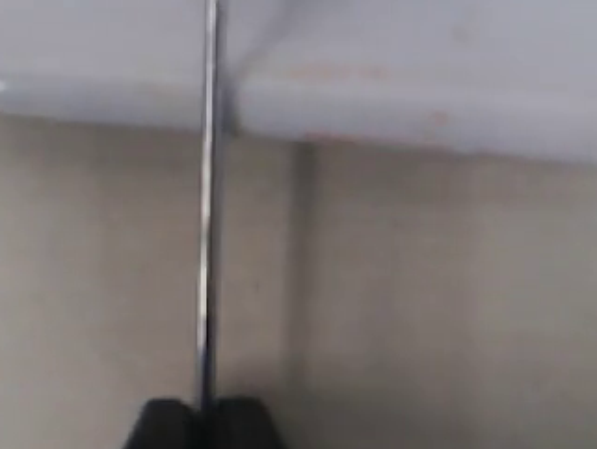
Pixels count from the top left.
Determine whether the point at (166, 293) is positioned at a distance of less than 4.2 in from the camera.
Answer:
No.
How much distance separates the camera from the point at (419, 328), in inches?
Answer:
5.1 in.
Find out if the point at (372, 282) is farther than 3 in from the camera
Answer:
Yes.
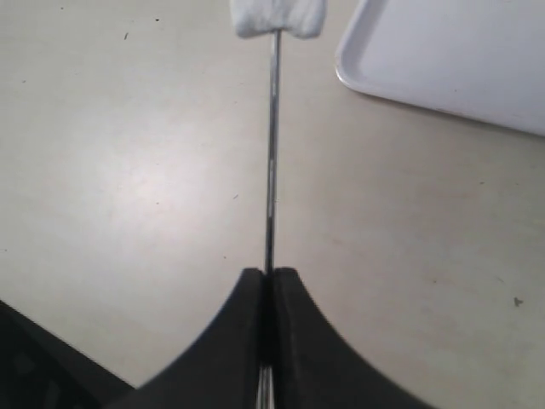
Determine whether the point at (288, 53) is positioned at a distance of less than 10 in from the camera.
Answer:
No.
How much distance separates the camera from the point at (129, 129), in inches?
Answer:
16.5 in.
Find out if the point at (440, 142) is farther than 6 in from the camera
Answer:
Yes.
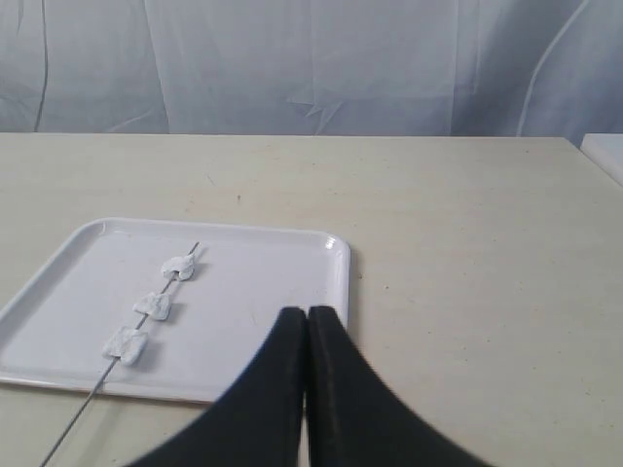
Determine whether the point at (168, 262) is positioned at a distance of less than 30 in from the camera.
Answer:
Yes.
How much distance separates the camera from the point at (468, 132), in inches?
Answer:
31.6 in.
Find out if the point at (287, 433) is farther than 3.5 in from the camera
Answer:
No.
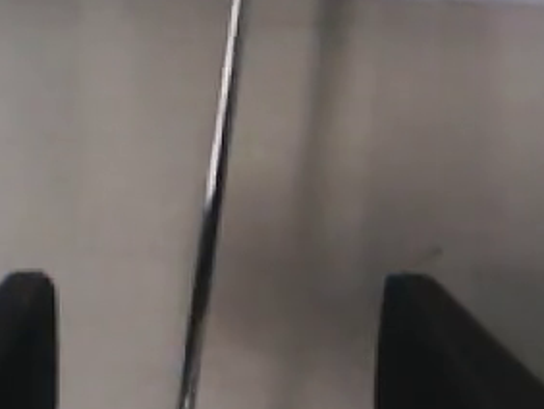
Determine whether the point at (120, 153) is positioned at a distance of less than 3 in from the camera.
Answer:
No.
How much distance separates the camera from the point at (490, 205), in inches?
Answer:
5.5 in.
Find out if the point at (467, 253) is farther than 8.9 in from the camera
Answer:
No.
